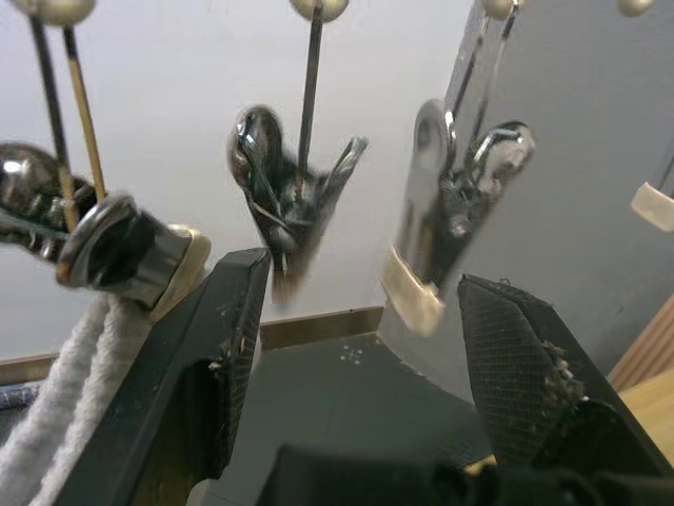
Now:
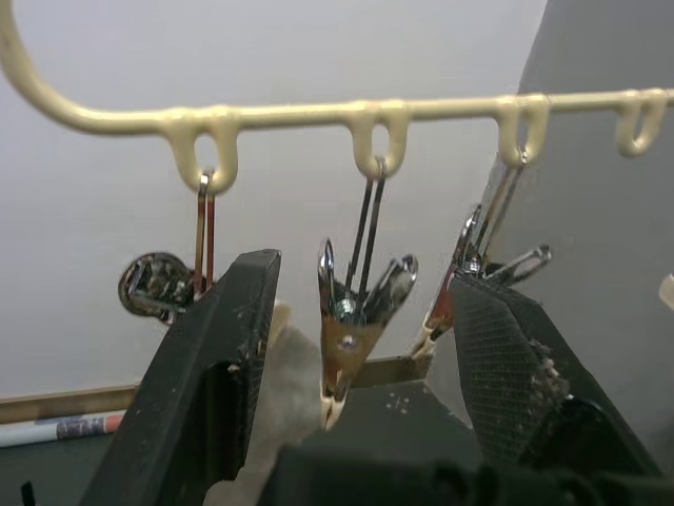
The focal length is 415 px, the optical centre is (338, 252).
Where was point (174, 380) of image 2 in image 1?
on the gripper
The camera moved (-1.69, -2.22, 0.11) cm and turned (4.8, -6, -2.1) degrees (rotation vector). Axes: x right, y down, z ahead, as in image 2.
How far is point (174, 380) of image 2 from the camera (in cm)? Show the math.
In image 1: it moves with the camera, so can't triangulate
Depth ≈ 6.0 cm
